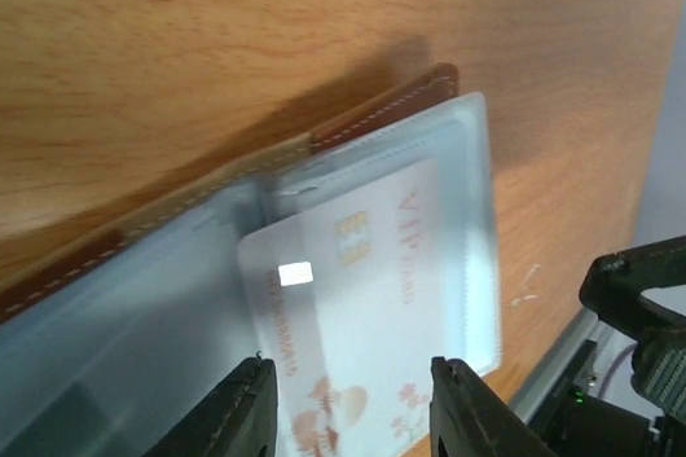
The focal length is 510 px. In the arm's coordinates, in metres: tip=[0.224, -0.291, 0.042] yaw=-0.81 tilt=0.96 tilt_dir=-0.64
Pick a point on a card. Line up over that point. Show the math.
Card: pixel (342, 276)
Where the gripper would land: (281, 352)
Gap right in the picture ≈ 0.016 m
Gap up in the picture ≈ 0.012 m
Picture right, in the arm's axes = (cos(yaw), sin(yaw)) = (cos(-0.81), sin(-0.81)) = (0.689, -0.724)
Picture up, in the arm's axes = (-sin(yaw), cos(yaw)) = (0.724, 0.689)
Move = gap right * picture right + gap up * picture up = 0.016 * (0.689, -0.724) + 0.012 * (0.724, 0.689) = (0.020, -0.003) m
Goal = tip + move = (0.224, -0.291) + (0.020, -0.003) = (0.244, -0.294) m
Distance to move = sqrt(0.020^2 + (-0.003)^2) = 0.02022 m
Lined up before the move (within 0.02 m)? 0.02022 >= 0.02, so no
